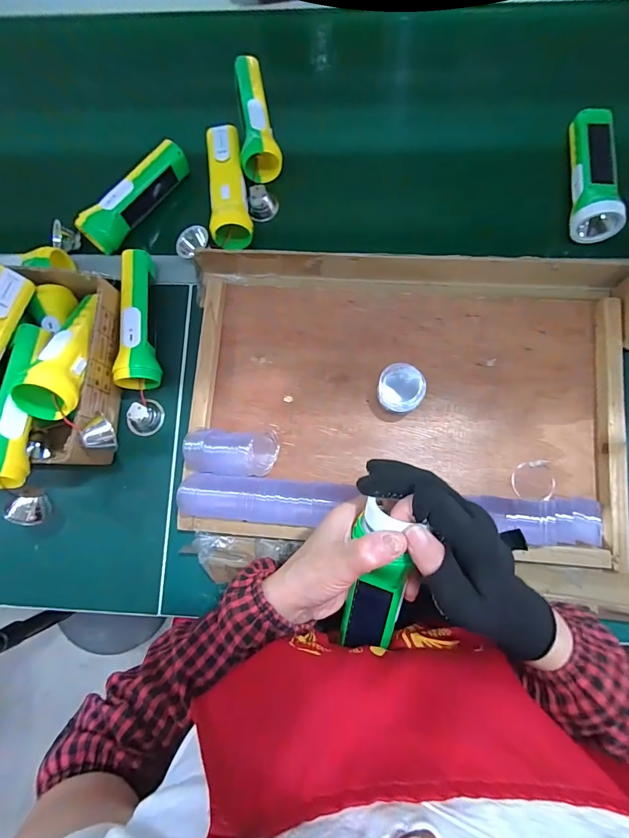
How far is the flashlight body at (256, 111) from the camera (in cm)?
51.0
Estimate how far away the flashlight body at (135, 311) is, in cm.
46.0
